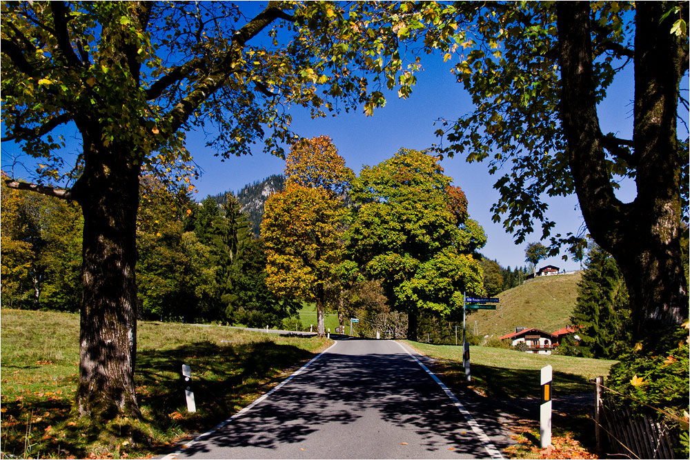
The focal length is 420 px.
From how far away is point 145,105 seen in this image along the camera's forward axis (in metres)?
5.52

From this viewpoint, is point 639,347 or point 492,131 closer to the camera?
point 639,347

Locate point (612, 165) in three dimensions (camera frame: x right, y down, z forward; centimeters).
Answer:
(561, -135, 875)

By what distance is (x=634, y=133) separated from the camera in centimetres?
583

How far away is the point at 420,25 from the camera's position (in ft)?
16.5

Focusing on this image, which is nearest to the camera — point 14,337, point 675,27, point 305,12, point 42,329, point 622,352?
point 675,27

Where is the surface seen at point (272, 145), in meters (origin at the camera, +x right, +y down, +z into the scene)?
(-1.81, -2.12, 10.44)

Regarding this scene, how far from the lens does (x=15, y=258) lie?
3353 centimetres

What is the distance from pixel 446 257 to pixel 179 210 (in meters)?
19.9

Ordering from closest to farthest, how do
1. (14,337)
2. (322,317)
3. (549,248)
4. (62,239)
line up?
(549,248), (14,337), (322,317), (62,239)

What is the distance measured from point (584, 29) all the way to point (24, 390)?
11.5 m

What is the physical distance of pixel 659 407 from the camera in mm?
4137

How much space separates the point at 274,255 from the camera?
2739 cm

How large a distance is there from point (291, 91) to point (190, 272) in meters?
41.0

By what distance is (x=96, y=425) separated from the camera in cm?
559

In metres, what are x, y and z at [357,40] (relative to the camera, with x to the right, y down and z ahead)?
(0.17, -2.74, 6.02)

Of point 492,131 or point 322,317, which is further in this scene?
point 322,317

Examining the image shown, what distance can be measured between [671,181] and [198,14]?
8628 millimetres

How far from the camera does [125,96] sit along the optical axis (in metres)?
5.28

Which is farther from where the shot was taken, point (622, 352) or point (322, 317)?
point (322, 317)

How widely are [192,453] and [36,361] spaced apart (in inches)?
373

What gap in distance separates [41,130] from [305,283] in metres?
20.8

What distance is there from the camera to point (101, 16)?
5352 millimetres
